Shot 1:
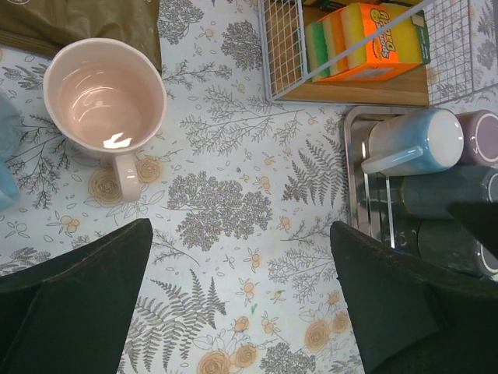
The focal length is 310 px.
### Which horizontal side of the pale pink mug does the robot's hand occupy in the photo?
right

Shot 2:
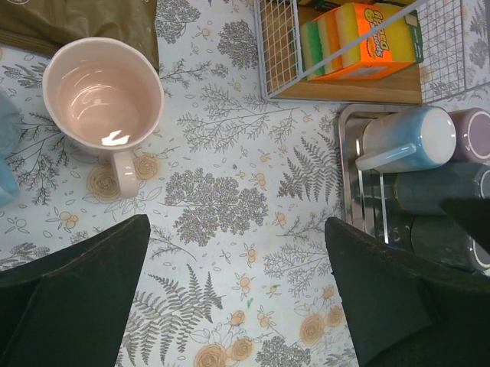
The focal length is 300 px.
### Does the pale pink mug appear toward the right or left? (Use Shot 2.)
left

